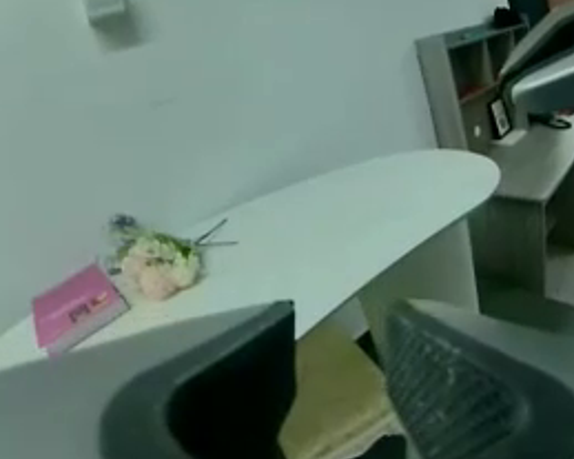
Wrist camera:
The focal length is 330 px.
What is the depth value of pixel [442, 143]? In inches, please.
47.7
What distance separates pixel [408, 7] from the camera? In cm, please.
100.4
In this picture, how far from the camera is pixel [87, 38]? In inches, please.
24.4
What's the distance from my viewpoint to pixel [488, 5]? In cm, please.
125.1
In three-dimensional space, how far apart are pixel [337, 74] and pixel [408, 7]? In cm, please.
46.4
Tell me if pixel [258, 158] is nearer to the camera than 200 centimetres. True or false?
true
